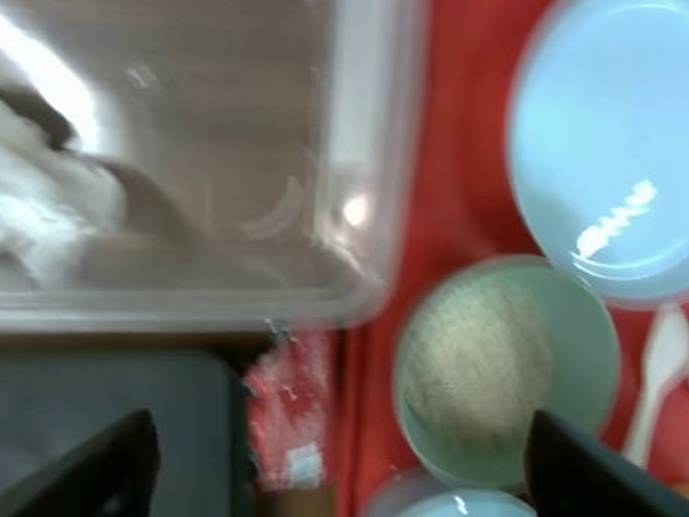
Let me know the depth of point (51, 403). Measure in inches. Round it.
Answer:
Depth: 9 in.
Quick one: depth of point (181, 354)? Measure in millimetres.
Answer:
Maybe 248 mm.
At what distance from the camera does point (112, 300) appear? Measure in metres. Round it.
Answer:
It's 0.24 m away.
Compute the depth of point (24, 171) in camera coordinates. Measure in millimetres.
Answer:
Somewhere near 180 mm.
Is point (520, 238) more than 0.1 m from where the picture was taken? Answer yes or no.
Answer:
yes
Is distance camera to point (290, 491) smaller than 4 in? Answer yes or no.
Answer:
no
